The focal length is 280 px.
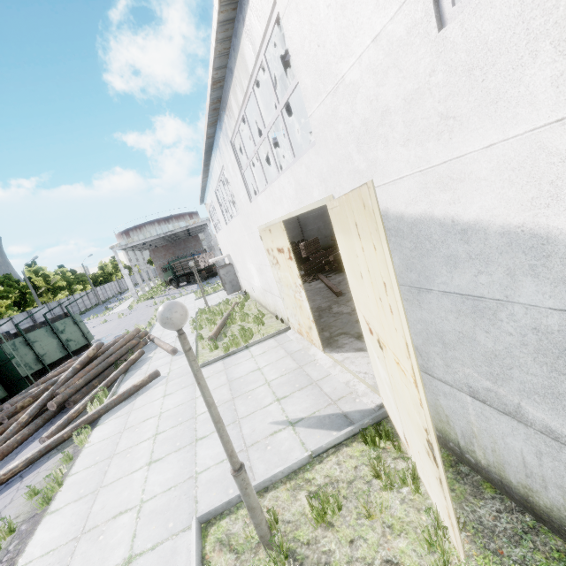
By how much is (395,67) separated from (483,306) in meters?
2.46

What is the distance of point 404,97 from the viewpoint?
275 centimetres

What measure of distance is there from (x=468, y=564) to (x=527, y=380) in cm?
206

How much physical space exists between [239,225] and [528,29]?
40.2 ft

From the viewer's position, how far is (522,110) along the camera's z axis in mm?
1937

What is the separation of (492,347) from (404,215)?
165 centimetres

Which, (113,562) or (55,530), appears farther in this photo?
(55,530)

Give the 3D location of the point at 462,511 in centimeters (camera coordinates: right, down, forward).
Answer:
(216, 274, 339)

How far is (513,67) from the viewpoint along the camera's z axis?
6.23 feet

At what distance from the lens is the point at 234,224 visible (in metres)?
14.4

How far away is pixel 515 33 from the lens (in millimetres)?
1829

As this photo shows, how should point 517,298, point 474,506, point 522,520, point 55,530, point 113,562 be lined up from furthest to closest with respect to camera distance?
point 55,530 > point 113,562 > point 474,506 > point 522,520 > point 517,298

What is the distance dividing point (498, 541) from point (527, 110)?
4.14m

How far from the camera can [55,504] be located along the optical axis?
574 cm

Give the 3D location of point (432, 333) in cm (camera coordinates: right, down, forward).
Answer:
(189, 65, 359)

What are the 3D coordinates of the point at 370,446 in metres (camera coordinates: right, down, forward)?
(1.43, 2.65, 4.59)

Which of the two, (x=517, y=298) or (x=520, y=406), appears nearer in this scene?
(x=517, y=298)

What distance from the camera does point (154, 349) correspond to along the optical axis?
14258mm

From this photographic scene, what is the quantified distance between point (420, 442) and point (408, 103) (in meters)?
3.51

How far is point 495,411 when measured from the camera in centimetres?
309

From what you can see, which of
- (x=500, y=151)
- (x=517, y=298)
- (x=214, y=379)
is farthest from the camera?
(x=214, y=379)

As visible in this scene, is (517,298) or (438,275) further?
(438,275)

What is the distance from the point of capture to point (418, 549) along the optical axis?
3176 mm
